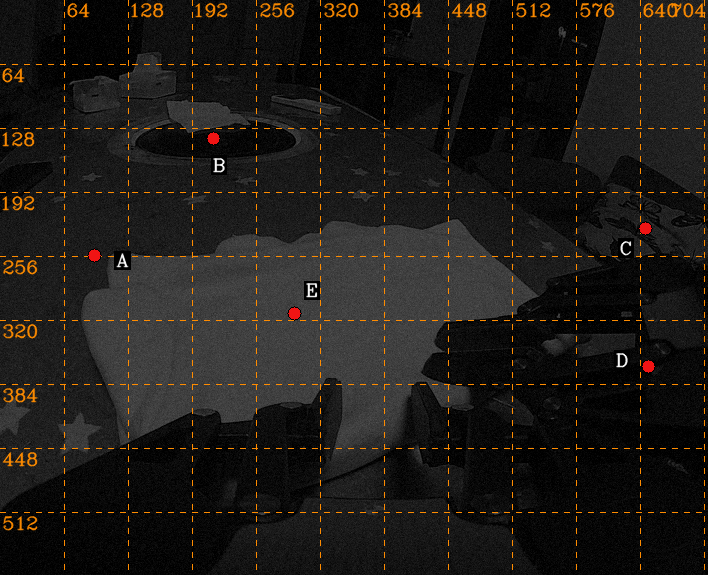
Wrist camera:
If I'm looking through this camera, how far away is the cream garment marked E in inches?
about 7.8 inches
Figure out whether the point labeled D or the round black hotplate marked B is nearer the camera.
the point labeled D
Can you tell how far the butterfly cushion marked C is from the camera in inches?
about 47.0 inches
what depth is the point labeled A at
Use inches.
about 9.6 inches
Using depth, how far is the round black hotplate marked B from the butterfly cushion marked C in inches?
about 57.7 inches
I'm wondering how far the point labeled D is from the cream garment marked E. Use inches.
about 6.5 inches
